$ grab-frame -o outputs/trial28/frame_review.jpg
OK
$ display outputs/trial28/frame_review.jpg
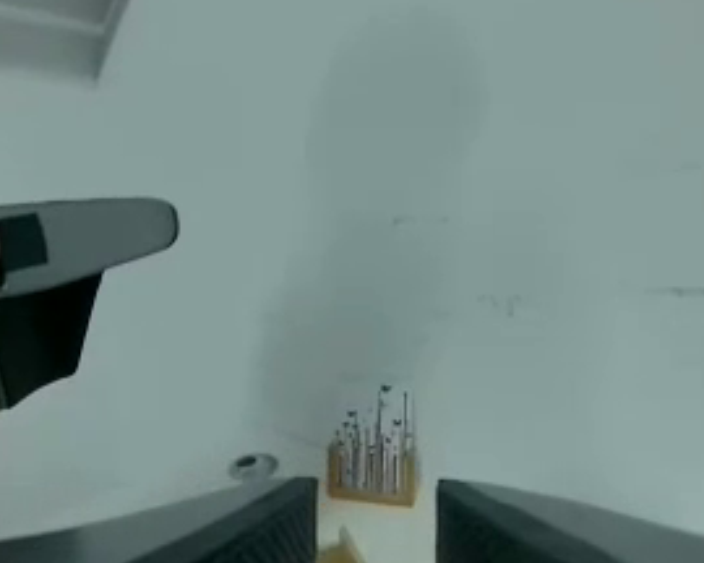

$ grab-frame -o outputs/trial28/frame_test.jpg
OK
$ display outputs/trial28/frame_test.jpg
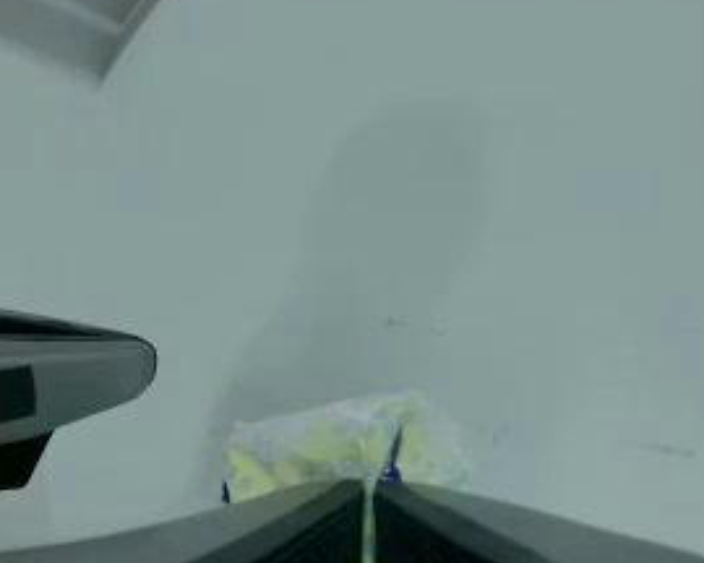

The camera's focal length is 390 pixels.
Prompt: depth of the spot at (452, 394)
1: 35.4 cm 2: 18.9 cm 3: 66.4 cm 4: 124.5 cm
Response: 1

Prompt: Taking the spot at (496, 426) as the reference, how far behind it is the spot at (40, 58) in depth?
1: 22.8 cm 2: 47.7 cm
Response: 2

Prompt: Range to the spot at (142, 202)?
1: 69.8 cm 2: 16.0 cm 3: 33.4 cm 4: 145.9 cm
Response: 1

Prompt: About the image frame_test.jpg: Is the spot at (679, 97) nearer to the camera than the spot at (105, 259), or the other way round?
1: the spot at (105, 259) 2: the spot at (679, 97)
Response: 2

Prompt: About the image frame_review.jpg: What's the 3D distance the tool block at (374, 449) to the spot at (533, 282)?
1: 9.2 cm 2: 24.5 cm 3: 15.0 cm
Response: 2

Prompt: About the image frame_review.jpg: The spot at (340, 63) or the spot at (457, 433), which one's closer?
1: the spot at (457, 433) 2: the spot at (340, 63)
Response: 1

